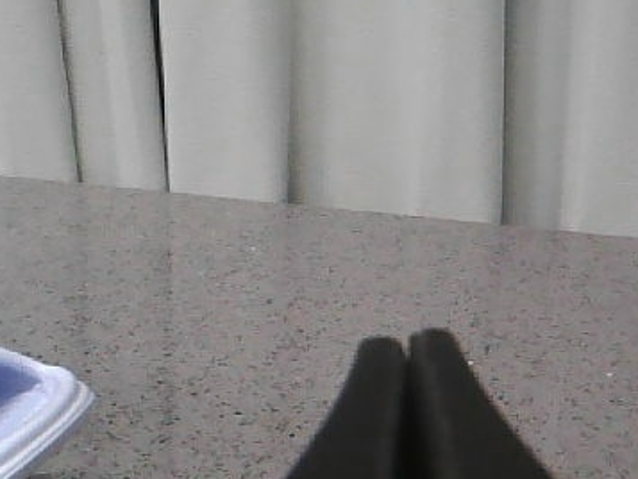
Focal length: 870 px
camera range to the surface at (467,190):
654 millimeters
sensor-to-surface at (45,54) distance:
703 millimeters
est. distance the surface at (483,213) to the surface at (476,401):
576 millimeters
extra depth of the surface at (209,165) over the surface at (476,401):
605 millimeters
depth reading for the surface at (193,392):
450 millimeters
